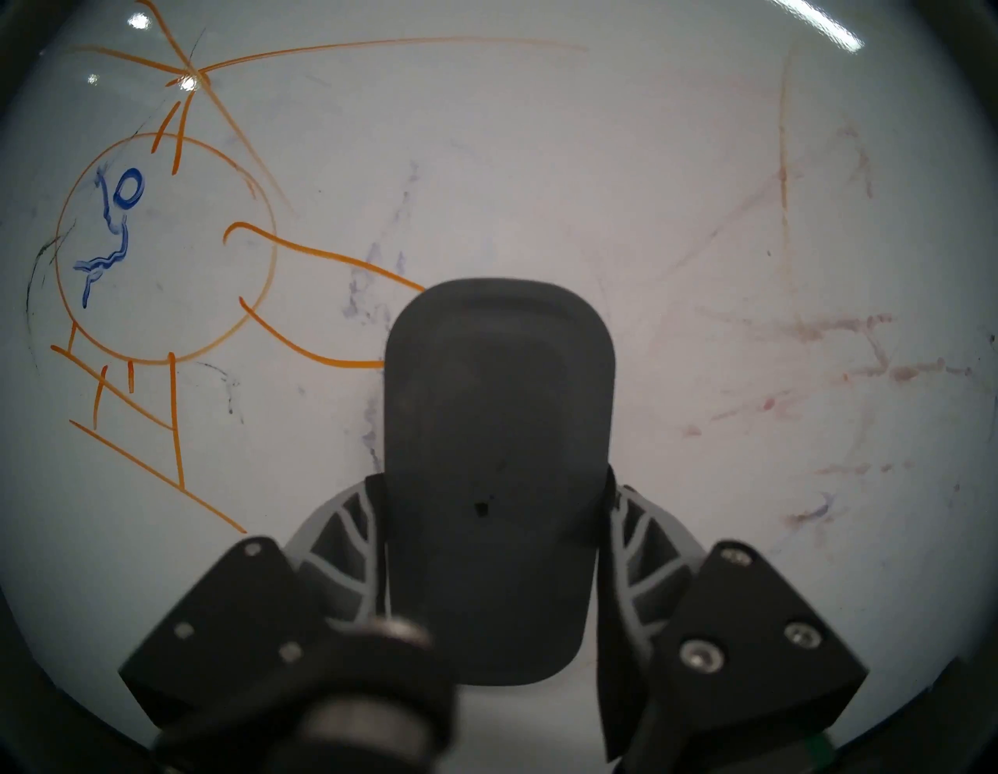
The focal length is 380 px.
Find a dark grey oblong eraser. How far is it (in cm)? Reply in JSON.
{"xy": [497, 366], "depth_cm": 9.1}
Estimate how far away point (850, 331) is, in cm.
10.7
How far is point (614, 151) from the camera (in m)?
0.105
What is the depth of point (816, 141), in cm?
9.8
